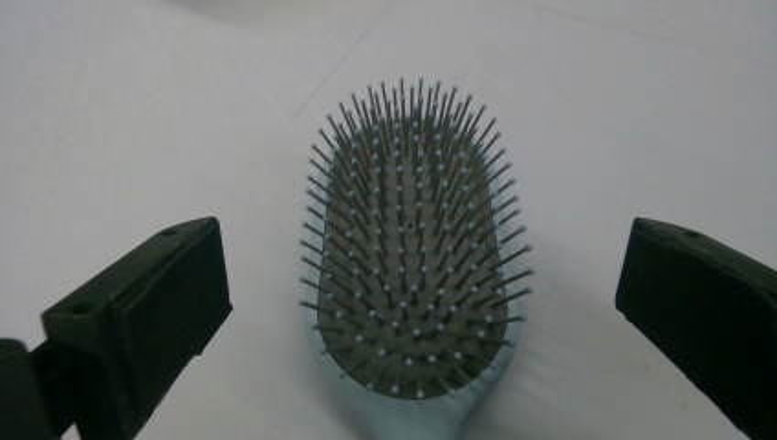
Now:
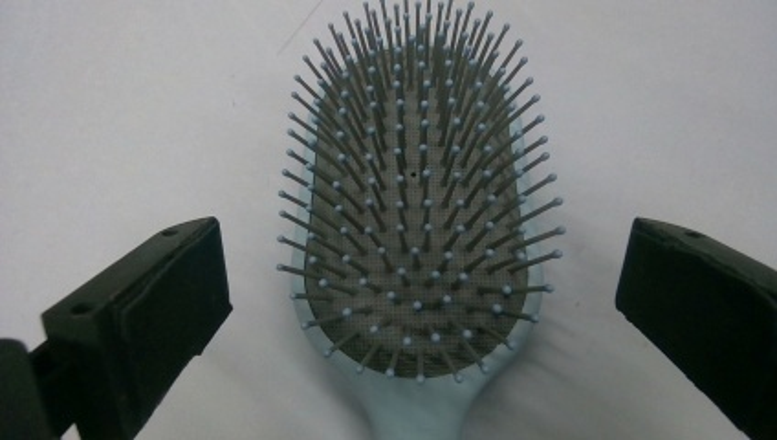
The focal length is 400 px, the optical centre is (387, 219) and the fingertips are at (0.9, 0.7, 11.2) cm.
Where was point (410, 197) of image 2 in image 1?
[408, 245]
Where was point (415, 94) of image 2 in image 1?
[410, 159]
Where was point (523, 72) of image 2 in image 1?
[498, 143]
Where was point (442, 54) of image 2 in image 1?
[432, 129]
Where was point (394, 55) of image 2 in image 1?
[394, 130]
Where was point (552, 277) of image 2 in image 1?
[529, 313]
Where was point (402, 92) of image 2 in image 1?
[400, 159]
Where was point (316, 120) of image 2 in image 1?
[329, 181]
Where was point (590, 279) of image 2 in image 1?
[562, 315]
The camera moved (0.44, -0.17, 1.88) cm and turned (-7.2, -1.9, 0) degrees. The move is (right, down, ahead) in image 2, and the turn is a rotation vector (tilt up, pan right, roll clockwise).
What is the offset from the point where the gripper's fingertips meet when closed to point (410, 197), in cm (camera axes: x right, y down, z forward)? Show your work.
Match in image 1: (408, 245)
Lens distortion: small, but the point shifts too little to triangulate reliably
Estimated depth ≈ 9.4 cm
Right of the camera = (x - centre x) × depth / focal length = (410 - 387) × 9.4 / 400 = 0.5 cm
Down from the camera = (y - centre y) × depth / focal length = (197 - 219) × 9.4 / 400 = -0.5 cm
From the fingertips = (right, down, depth) - fingertips = (0.5, -0.5, 9.4) - (0.9, 0.7, 11.2) = (-0.4, -1.2, -1.8) cm
Between the fingers? maybe
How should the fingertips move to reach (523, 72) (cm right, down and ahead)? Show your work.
Match in image 1: (498, 143)
Lens distortion: small, but the point shifts too little to triangulate reliably
Estimated depth ≈ 15.2 cm
Right of the camera = (x - centre x) × depth / focal length = (523 - 387) × 15.2 / 400 = 5.2 cm
Down from the camera = (y - centre y) × depth / focal length = (72 - 219) × 15.2 / 400 = -5.6 cm
From the fingertips = (right, down, depth) - fingertips = (5.2, -5.6, 15.2) - (0.9, 0.7, 11.2) = (4.3, -6.3, 4.0) cm
Between the fingers? no
